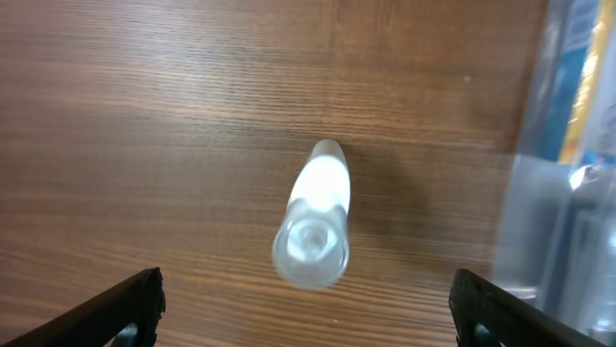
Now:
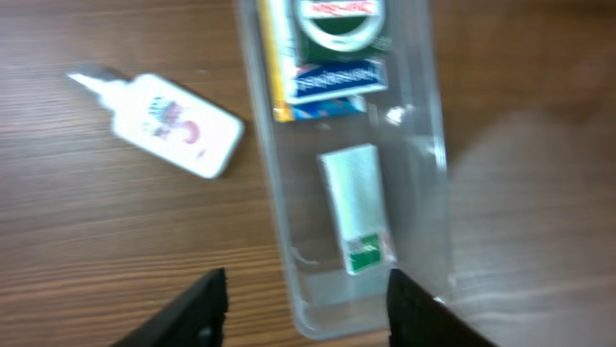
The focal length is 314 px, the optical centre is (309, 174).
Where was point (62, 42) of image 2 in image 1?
[307, 23]
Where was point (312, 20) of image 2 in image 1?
out of view
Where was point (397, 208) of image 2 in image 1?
out of view
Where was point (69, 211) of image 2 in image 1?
[276, 212]
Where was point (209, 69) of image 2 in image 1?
[470, 76]
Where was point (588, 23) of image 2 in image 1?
out of view
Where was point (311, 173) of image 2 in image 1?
[561, 227]
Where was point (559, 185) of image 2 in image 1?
out of view
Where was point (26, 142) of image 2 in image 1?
[249, 131]
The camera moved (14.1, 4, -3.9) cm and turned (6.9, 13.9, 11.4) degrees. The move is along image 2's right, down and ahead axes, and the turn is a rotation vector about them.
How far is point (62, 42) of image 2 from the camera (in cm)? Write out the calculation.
In image 1: (307, 23)
Lens distortion: small
Corrected for the turn = (307, 23) rotated by (-6.9, -13.9, -11.4) degrees = (205, 73)
Disparity in x = 205 - 62 = 143 px
Pixels from centre = 205 - 309 = -104 px
Depth = (focal length * move right - pixels from centre * move ahead) / disparity = (314 * 14.1 - (-104) * (-3.9)) / 143 = (4427.4 - 405.6) / 143 = 4021.8 / 143 = 28.1 cm
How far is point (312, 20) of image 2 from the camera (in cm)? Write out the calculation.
In image 1: out of view, so can't triangulate
Estimated depth ~ 20.7 cm
